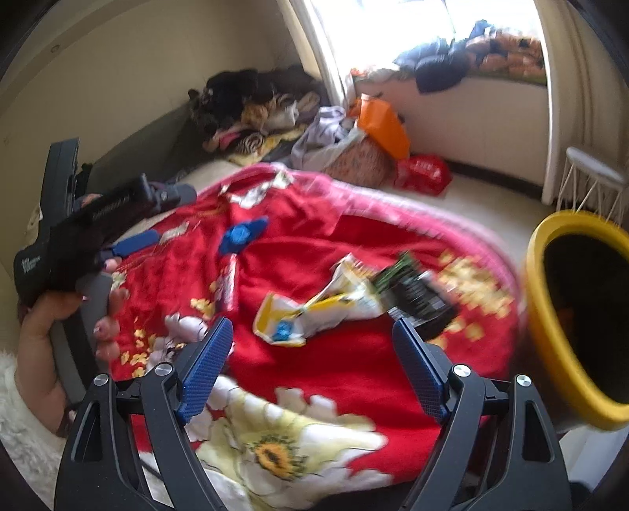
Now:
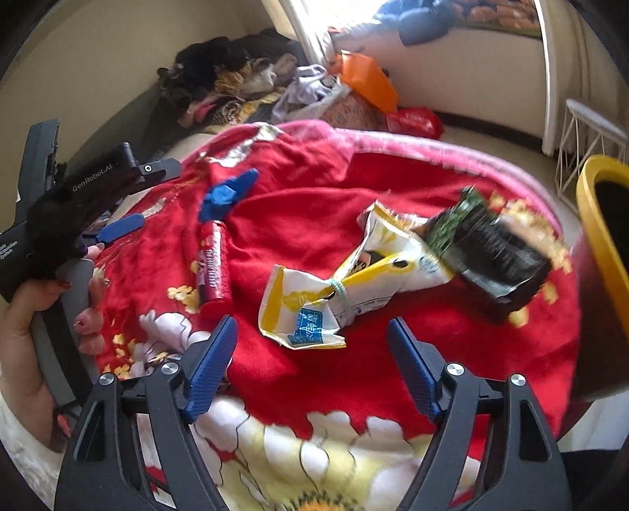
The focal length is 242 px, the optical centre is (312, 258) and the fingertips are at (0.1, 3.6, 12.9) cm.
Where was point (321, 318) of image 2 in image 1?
[291, 327]
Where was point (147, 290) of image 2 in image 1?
[172, 298]
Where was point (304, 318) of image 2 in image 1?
[281, 326]
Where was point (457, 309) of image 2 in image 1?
[384, 334]
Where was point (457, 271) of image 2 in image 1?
[387, 308]
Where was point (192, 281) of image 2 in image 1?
[210, 296]
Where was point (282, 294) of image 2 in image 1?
[270, 311]
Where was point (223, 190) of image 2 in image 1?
[241, 230]
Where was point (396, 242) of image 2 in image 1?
[349, 286]
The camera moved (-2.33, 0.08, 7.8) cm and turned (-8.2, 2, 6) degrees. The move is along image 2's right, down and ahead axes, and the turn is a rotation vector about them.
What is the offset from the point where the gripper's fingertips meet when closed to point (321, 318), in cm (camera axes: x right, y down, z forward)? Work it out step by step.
In image 1: (291, 327)
Lens distortion: too large to triangulate
Estimated depth ≈ 11.5 cm
Right of the camera = (x - centre x) × depth / focal length = (321 - 312) × 11.5 / 242 = 0.4 cm
Down from the camera = (y - centre y) × depth / focal length = (318 - 258) × 11.5 / 242 = 2.9 cm
From the fingertips = (right, down, depth) - fingertips = (0.4, 2.9, 11.5) - (0.1, 3.6, 12.9) = (0.3, -0.7, -1.4) cm
Between the fingers? maybe
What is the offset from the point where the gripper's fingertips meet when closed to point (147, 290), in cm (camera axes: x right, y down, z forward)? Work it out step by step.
In image 1: (172, 298)
Lens distortion: too large to triangulate
Estimated depth ≈ 21.6 cm
Right of the camera ≈ -17.9 cm
Down from the camera ≈ 3.5 cm
From the fingertips = (right, down, depth) - fingertips = (-17.9, 3.5, 21.6) - (0.1, 3.6, 12.9) = (-18.0, -0.1, 8.7) cm
Between the fingers? no
